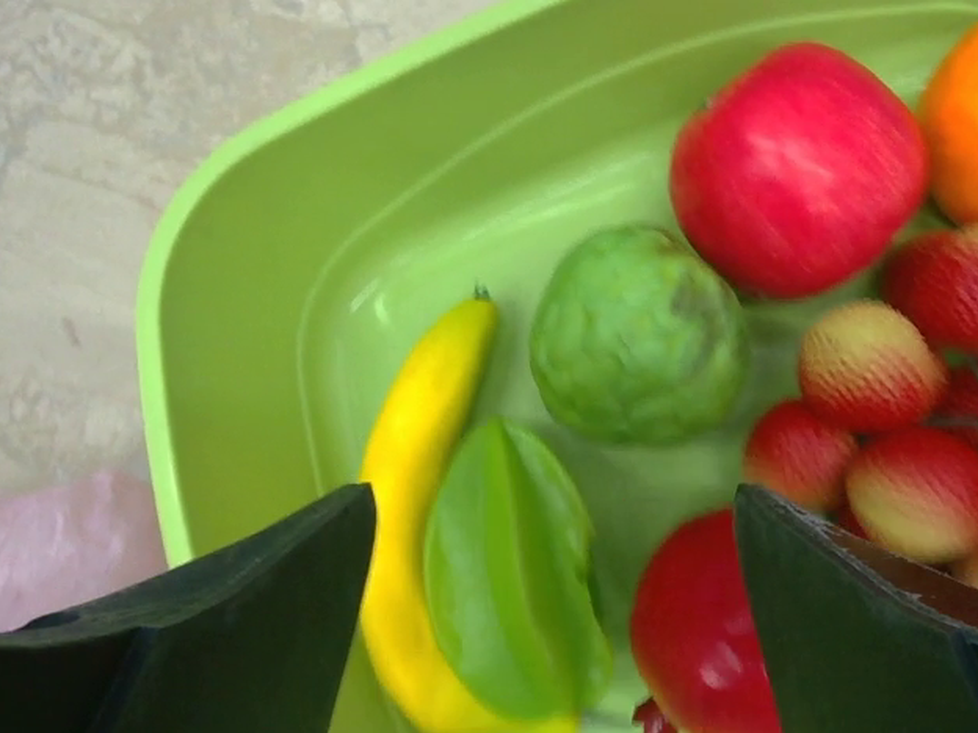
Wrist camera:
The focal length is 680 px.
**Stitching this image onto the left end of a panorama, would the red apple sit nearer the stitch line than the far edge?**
yes

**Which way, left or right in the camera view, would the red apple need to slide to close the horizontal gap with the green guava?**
left

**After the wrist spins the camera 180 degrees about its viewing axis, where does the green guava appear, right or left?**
left

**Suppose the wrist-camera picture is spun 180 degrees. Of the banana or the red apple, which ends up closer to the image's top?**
the banana

